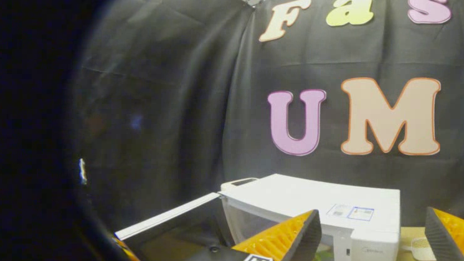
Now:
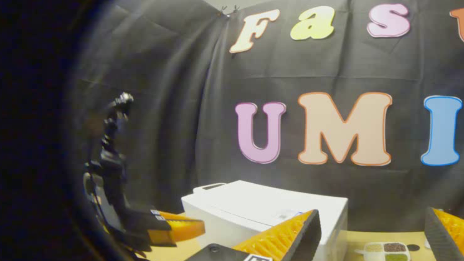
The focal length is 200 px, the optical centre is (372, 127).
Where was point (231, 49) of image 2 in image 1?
[260, 38]
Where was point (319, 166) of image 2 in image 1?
[363, 156]
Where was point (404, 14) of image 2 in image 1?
[443, 2]
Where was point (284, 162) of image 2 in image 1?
[323, 153]
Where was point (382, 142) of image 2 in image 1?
[431, 130]
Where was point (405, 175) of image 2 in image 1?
[454, 165]
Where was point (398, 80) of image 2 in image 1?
[446, 66]
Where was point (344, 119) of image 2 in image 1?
[392, 105]
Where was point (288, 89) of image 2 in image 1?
[328, 75]
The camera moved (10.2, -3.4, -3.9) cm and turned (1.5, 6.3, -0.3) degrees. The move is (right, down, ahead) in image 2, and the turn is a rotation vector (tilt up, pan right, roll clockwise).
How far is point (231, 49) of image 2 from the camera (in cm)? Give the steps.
Same point in image 1: (260, 38)
Lens distortion: too large to triangulate
Depth by eye ≈ 83.9 cm
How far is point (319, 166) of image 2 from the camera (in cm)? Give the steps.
Same point in image 1: (363, 156)
Lens distortion: too large to triangulate
Depth by eye ≈ 77.2 cm
